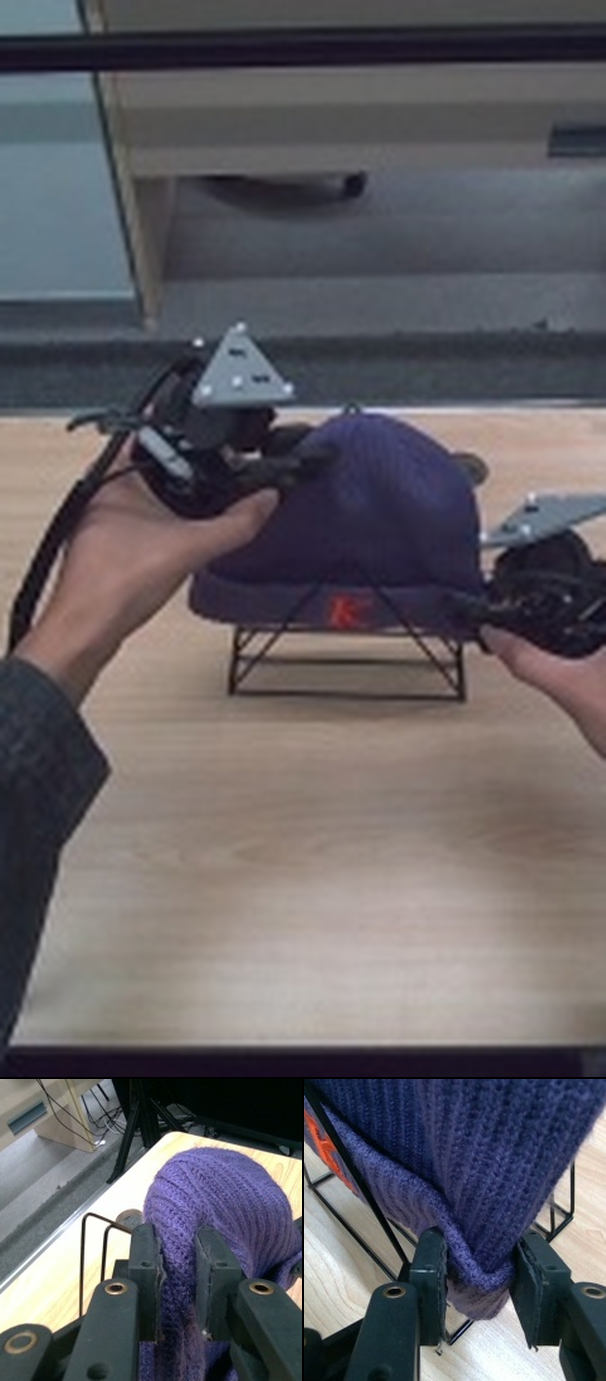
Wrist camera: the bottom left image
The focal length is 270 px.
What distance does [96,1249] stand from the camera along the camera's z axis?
16.73 inches

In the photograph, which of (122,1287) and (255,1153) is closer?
(122,1287)

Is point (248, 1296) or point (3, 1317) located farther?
point (3, 1317)

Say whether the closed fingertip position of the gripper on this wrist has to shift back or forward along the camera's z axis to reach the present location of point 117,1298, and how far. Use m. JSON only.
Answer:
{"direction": "back", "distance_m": 0.046}

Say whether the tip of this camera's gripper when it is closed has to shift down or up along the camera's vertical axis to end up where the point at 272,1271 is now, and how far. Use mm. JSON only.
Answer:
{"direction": "down", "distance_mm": 24}

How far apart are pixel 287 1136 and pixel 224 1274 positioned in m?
1.406

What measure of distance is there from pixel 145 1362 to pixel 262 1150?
1474mm

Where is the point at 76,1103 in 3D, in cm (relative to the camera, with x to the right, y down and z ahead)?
(-40.5, -68.3, 146.0)

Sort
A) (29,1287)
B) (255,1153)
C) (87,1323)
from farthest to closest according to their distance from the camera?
(255,1153) → (29,1287) → (87,1323)

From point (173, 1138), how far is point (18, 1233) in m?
1.046

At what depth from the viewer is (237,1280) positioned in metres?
0.079

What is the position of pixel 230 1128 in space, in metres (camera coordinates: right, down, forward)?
(0.418, -0.531, 1.437)

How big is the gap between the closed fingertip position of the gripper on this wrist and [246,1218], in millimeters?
44

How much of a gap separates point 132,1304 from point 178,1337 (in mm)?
33

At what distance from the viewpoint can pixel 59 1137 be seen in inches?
68.30

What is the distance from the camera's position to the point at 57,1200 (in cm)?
143.0

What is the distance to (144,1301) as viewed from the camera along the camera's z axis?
79mm

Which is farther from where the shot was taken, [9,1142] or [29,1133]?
[29,1133]

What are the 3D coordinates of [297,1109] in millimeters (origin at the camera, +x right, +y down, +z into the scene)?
(612, -503, 1148)

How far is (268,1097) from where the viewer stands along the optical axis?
118.8 centimetres

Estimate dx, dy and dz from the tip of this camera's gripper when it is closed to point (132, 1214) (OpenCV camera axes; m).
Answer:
(-0.039, -0.035, 0.358)

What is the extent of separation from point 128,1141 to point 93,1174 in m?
0.284

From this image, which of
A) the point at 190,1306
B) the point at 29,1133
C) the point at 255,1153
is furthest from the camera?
the point at 29,1133

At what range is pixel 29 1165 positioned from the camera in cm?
168.6

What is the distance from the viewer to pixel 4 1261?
1227 millimetres

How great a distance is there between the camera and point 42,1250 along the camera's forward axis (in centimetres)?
122.4

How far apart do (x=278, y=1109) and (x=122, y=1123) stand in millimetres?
974
